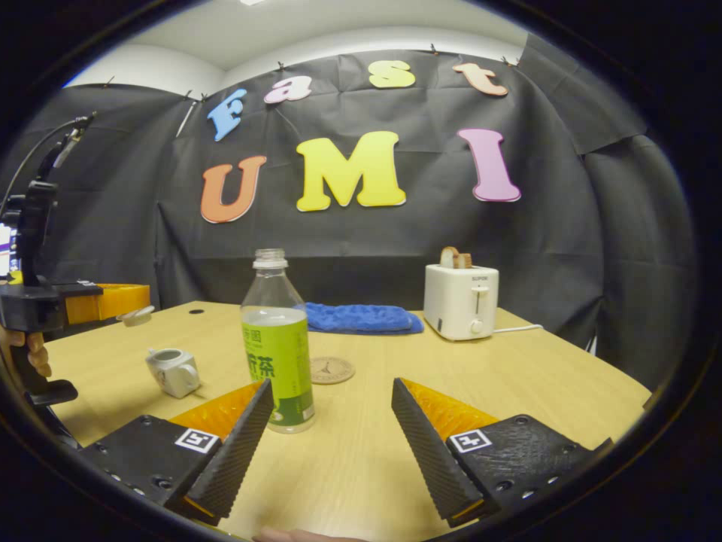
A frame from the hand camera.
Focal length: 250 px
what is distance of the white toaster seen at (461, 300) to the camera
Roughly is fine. Measured from the camera, the white toaster seen at (461, 300) is 44 cm away.
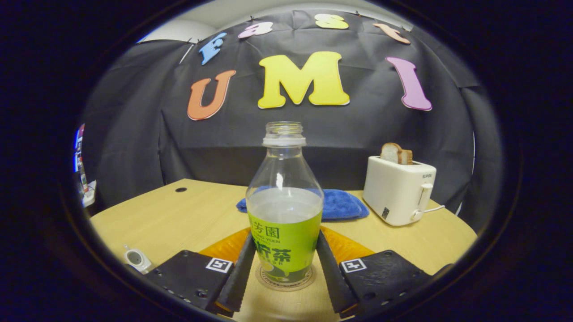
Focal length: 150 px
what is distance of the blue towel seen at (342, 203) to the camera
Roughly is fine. Measured from the camera, the blue towel seen at (342, 203) is 35 cm away.
